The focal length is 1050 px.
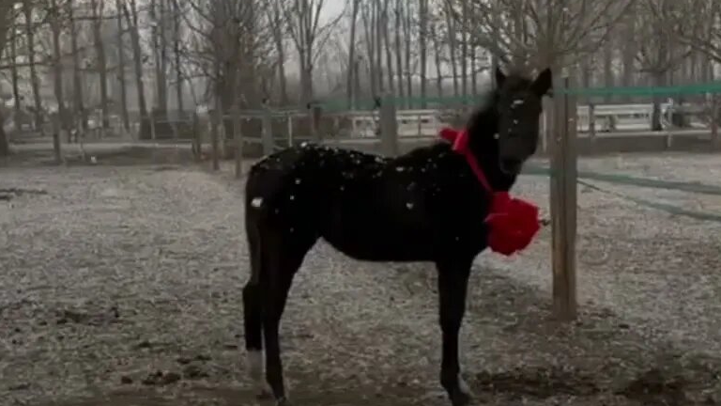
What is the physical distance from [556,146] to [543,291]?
4.43 ft

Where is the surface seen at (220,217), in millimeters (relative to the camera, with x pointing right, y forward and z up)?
(-1622, 12198, -171)

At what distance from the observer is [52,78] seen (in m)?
52.0

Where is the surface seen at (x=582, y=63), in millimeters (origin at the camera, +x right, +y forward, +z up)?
(5506, 25925, 3453)

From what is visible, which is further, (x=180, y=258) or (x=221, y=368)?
(x=180, y=258)

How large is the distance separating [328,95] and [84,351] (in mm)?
39799

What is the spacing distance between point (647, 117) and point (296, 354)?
23.5m

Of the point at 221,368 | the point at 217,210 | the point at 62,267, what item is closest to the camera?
the point at 221,368

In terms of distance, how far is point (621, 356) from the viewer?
506 cm

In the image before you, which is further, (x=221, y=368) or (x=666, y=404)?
(x=221, y=368)

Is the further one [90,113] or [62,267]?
[90,113]

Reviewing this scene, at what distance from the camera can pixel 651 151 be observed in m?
23.1

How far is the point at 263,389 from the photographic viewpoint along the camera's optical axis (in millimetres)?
4496

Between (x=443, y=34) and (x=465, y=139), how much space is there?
2495 cm

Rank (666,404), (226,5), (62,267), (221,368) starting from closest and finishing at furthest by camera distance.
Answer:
(666,404) < (221,368) < (62,267) < (226,5)

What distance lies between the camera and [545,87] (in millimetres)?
3988

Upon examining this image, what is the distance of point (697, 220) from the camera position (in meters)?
11.1

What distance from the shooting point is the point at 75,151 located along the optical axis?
92.3 feet

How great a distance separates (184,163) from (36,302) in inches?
707

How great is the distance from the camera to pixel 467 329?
578cm

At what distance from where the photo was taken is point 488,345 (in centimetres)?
538

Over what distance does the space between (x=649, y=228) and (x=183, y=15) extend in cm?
2851

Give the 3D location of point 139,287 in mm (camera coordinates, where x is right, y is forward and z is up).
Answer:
(-1563, 7456, -597)
